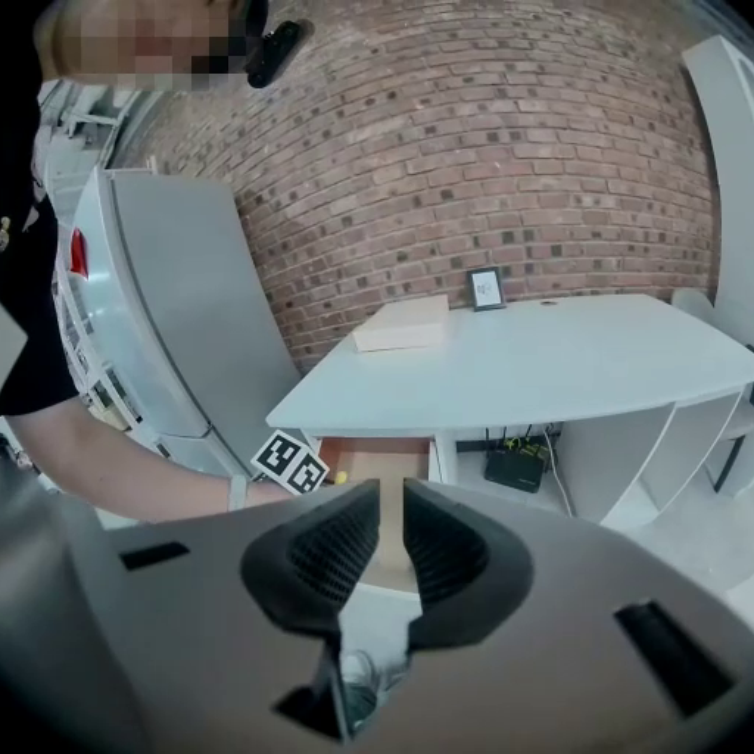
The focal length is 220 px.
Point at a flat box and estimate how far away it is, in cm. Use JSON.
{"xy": [399, 327], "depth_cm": 55.6}
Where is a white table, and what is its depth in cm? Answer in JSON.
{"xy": [541, 363], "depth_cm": 38.6}
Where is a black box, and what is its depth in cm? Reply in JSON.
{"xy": [519, 469], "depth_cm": 90.4}
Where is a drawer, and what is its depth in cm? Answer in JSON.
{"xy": [371, 460], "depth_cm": 56.0}
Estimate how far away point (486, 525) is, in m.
0.064
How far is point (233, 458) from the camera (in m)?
0.622
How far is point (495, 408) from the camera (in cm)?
31.8
